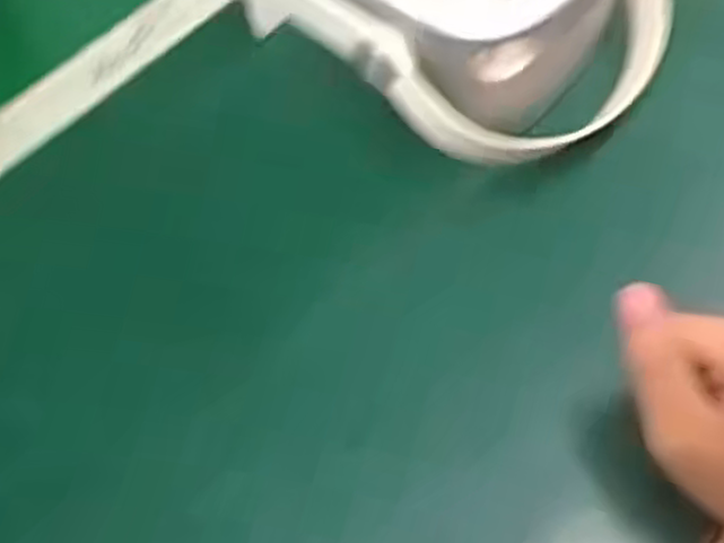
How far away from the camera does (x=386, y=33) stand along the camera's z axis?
39.4cm

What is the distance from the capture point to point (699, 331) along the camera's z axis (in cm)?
30.3

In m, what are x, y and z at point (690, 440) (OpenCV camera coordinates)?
(0.122, 0.062, 0.305)

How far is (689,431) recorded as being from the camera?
0.998ft

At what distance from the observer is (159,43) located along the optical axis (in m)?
0.523

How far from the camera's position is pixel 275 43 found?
49.6cm

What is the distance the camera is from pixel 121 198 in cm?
43.3

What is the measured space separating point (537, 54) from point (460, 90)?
40 millimetres

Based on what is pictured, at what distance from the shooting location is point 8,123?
48.9cm

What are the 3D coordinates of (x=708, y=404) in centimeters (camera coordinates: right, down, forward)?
(12.7, 4.8, 30.1)

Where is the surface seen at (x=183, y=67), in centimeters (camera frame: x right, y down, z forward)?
(-10.0, -11.7, 47.9)

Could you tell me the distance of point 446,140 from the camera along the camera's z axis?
413 millimetres

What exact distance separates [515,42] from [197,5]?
9.19 inches

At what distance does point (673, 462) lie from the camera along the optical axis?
31.0 centimetres

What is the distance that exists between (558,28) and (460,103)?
0.058 metres
